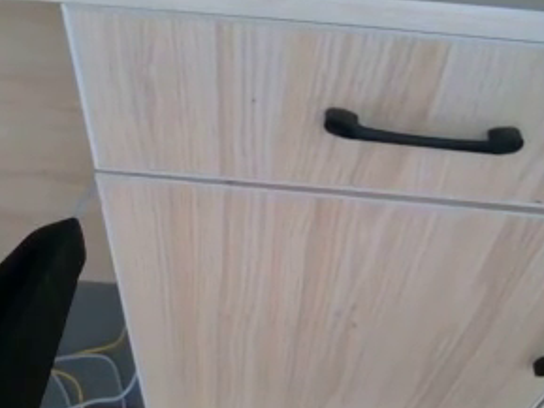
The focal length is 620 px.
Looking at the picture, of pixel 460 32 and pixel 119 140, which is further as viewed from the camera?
pixel 119 140

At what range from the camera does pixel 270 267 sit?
20.69 inches

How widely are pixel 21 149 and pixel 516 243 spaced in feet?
2.792

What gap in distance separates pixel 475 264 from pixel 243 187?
7.85 inches

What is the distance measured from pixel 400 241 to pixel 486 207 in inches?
2.75

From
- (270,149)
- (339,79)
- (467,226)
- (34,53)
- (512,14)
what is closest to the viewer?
(512,14)

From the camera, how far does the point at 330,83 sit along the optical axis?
39.6 cm

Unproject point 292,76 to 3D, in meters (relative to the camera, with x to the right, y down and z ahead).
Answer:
(0.014, -0.077, 0.393)

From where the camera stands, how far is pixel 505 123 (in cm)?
40.8

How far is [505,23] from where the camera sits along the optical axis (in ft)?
1.177

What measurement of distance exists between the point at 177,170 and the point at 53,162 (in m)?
0.701

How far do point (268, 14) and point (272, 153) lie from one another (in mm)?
103

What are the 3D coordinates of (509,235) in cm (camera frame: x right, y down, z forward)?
(18.4, 2.5, 47.8)

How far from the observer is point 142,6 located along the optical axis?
0.366 meters

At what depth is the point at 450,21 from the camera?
36.0 centimetres

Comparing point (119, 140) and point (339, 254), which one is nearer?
point (119, 140)

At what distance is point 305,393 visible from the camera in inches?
26.58

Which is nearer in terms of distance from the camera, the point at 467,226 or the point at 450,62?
the point at 450,62

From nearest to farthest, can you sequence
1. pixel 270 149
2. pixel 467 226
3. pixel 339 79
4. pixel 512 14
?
pixel 512 14 < pixel 339 79 < pixel 270 149 < pixel 467 226

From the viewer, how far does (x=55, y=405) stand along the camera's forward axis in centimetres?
112.7

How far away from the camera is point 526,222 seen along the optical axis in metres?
0.467

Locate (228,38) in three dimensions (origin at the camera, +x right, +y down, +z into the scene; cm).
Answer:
(-2.3, -9.5, 37.8)

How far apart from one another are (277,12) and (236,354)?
373 mm
